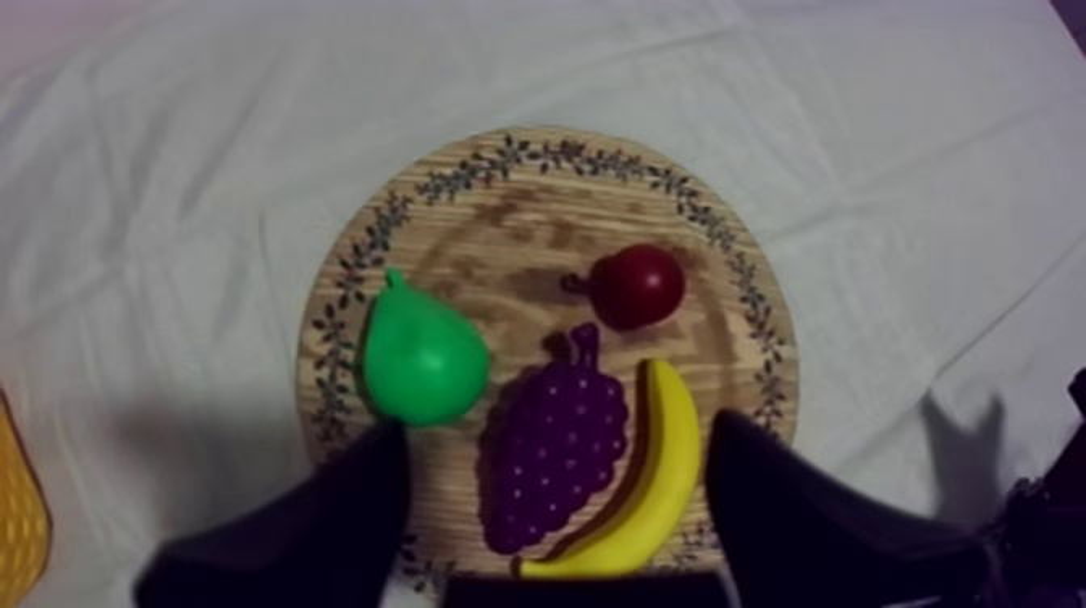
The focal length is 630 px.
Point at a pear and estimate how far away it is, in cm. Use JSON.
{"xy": [420, 356], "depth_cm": 31.6}
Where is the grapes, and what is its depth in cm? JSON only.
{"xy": [556, 455], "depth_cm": 32.9}
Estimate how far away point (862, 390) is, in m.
0.434
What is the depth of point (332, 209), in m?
0.384
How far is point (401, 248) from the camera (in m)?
0.379
